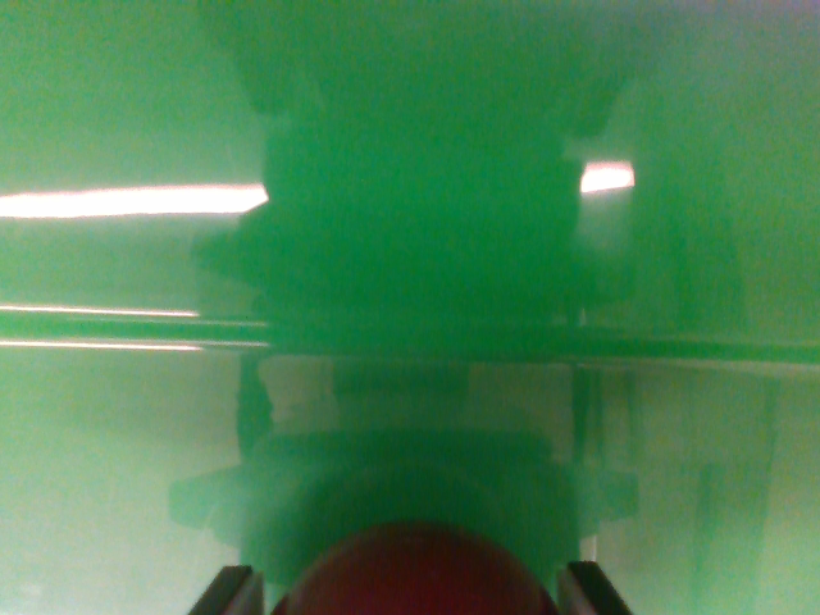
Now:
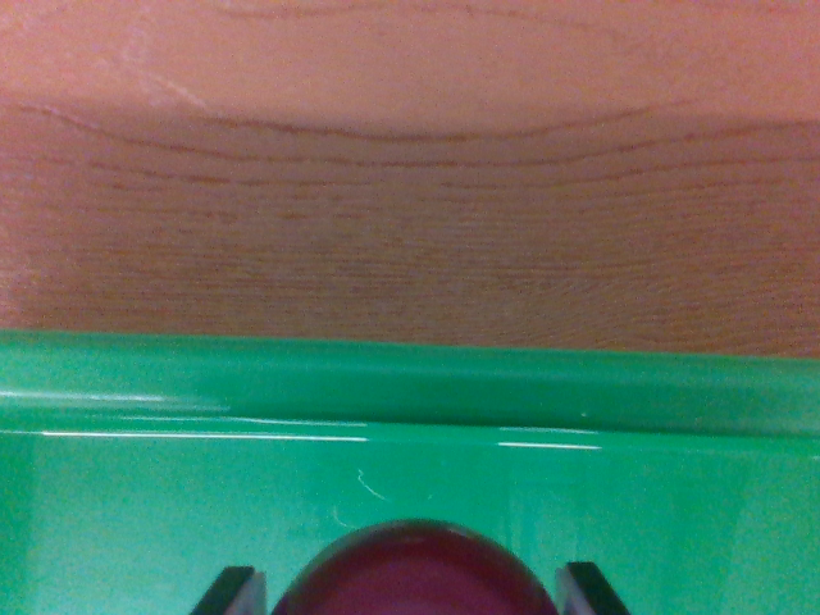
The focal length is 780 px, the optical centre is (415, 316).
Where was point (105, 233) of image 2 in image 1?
out of view
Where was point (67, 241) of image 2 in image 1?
out of view
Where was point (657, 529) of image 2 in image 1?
out of view
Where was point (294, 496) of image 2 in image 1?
[247, 449]
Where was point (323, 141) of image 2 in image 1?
out of view
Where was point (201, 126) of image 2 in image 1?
out of view
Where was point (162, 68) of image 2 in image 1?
out of view
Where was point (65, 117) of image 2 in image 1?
out of view
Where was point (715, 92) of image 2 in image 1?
out of view
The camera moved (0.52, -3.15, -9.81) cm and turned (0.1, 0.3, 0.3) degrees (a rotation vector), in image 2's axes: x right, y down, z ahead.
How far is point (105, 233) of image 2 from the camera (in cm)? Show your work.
In image 1: out of view, so can't triangulate
Depth by eye ≈ 25.6 cm
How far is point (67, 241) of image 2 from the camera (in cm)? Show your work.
In image 1: out of view, so can't triangulate
Depth by eye ≈ 25.5 cm
